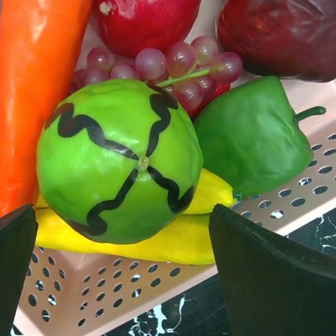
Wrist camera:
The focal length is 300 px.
Are my fingertips within 2.7 centimeters of the green striped melon near (119, 161)? Return a boolean.
Answer: False
